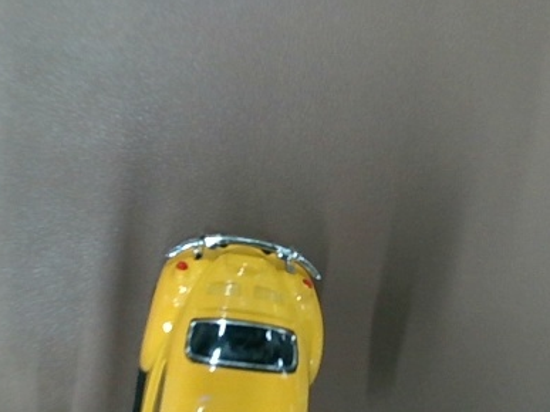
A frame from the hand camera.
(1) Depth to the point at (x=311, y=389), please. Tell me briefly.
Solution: The estimated depth of the point at (x=311, y=389) from the camera is 0.160 metres.
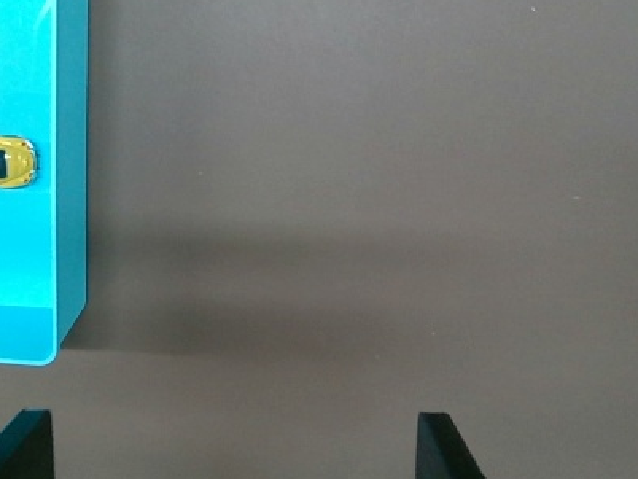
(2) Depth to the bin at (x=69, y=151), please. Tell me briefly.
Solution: The estimated depth of the bin at (x=69, y=151) from the camera is 0.487 metres.
